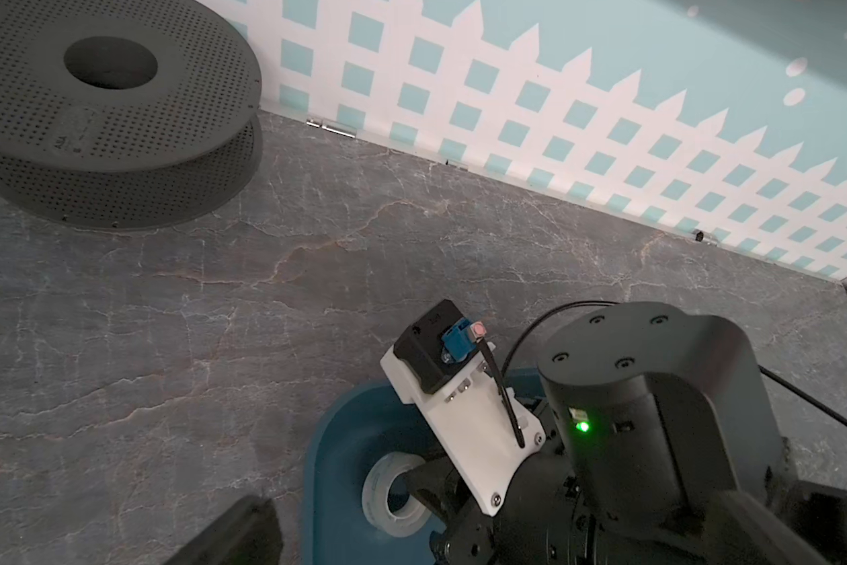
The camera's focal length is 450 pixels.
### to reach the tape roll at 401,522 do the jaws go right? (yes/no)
no

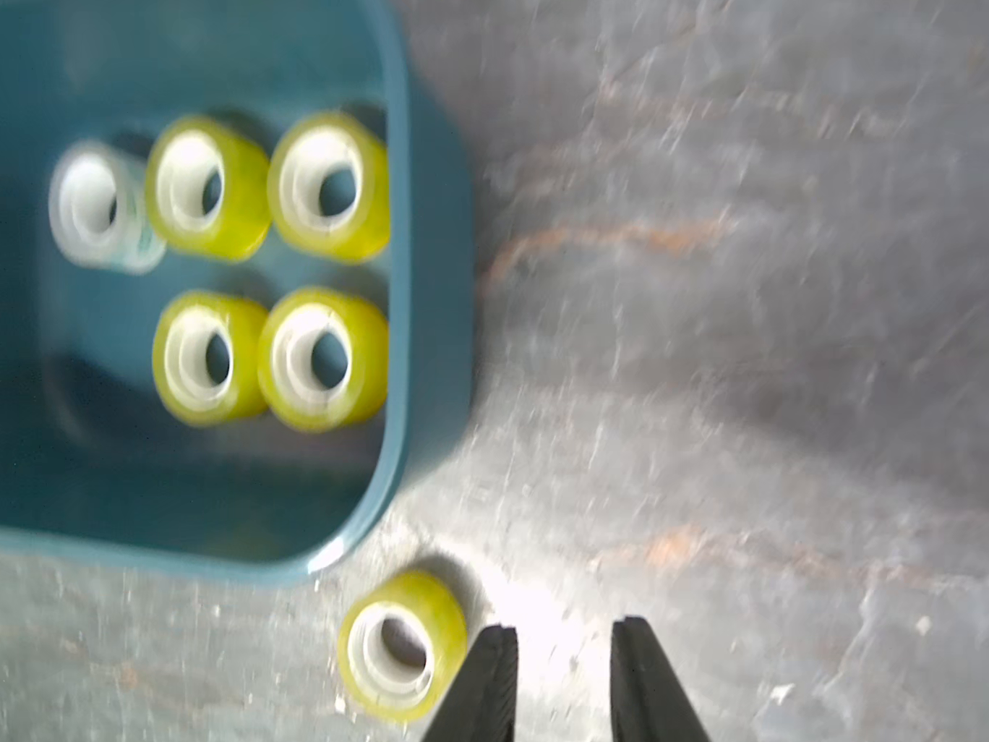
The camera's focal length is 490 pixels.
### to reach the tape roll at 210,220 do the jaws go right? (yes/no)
no

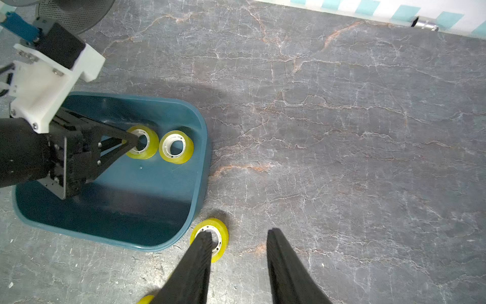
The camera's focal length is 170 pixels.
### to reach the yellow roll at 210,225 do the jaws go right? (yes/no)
no

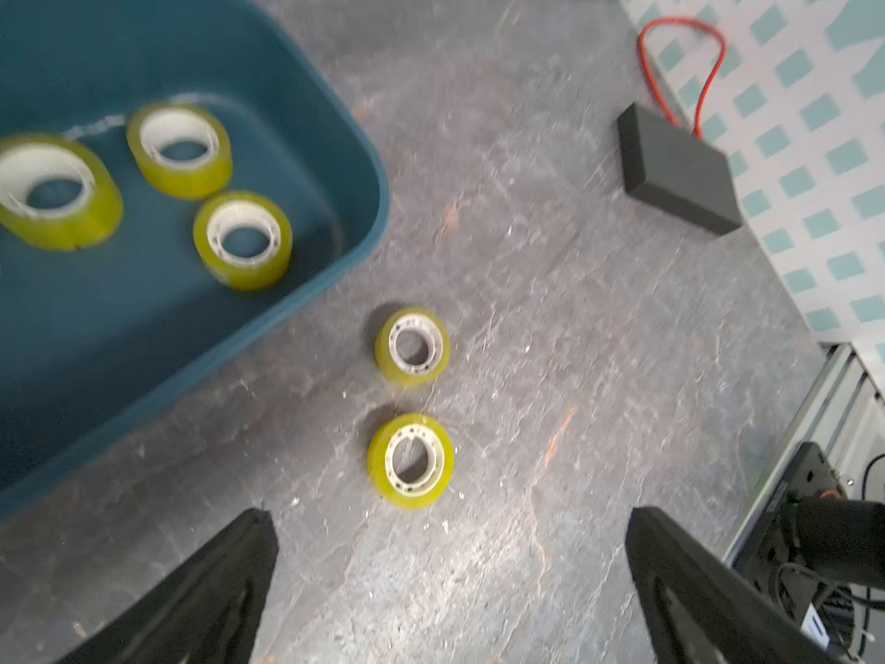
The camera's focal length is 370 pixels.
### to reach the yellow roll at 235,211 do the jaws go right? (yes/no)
no

